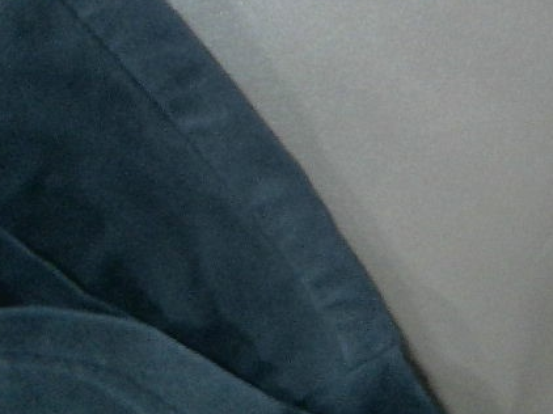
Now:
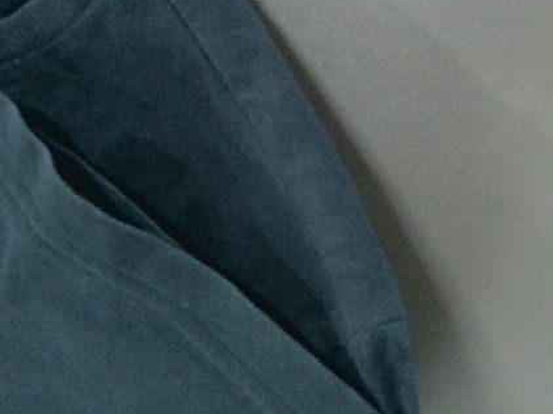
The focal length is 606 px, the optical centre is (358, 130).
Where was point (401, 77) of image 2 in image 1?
[426, 160]
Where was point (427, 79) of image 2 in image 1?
[459, 161]
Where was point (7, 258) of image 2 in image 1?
out of view
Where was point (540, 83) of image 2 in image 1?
out of view
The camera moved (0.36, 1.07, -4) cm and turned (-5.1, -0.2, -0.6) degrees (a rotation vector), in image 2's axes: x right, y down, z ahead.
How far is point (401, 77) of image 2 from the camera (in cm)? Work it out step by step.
In image 1: (426, 160)
Lens distortion: small
With the camera's turn undone = (426, 160) rotated by (5.1, 0.2, 0.6) degrees = (428, 107)
Disparity in y = 107 − 77 = 30 px
Pixels from centre = 107 − 130 = -23 px
Depth = (focal length × move down − pixels from centre × move ahead) / disparity = (606 × 1.07 − (-23) × (-4)) / 30 = (648.42 − 92) / 30 = 556.42 / 30 = 18.5 cm
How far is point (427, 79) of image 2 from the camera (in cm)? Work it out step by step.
In image 1: (459, 161)
Lens distortion: small
With the camera's turn undone = (459, 161) rotated by (5.1, 0.2, 0.6) degrees = (461, 108)
Disparity in x = 461 − 427 = 34 px
Pixels from centre = 461 − 358 = 103 px
Depth = (focal length × move right − pixels from centre × move ahead) / disparity = (606 × 0.36 − 103 × (-4)) / 34 = (218.16 − (-412)) / 34 = 630.16 / 34 = 18.5 cm
